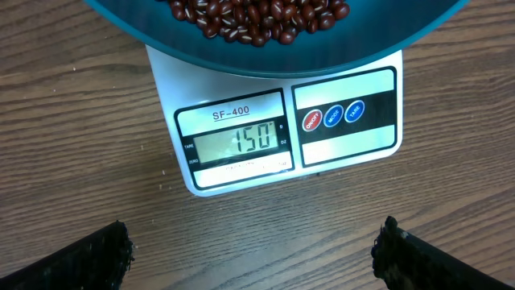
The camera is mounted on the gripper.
Prompt: How far do the arm's fingertips sit from the flat white scale located at (346,148)?
(1) 0.110 m (2) 0.072 m
Response: 1

